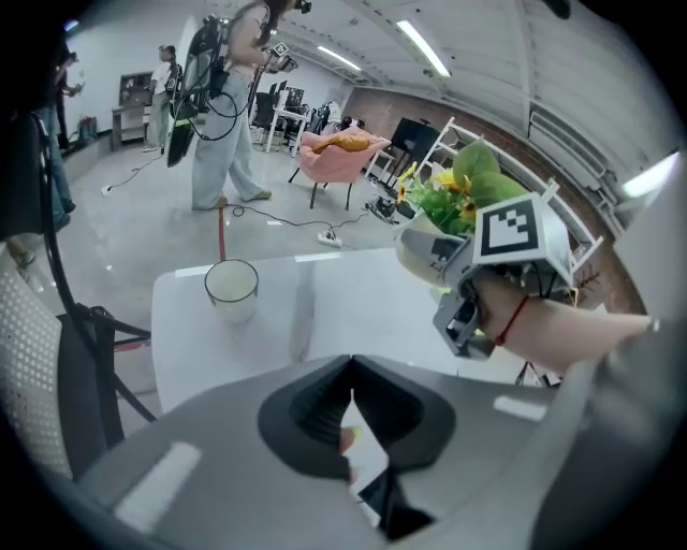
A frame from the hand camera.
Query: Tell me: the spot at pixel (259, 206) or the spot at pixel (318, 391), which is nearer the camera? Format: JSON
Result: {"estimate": "spot at pixel (318, 391)"}
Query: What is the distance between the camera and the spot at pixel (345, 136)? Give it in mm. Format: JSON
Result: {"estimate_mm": 1149}
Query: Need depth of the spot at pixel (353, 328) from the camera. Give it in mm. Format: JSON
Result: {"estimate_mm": 354}
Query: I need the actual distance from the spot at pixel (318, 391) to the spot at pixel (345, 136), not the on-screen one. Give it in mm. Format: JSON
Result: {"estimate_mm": 1653}
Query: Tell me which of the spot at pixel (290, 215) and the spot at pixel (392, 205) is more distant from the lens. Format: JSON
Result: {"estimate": "spot at pixel (392, 205)"}
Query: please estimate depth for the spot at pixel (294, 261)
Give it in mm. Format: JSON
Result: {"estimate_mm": 402}
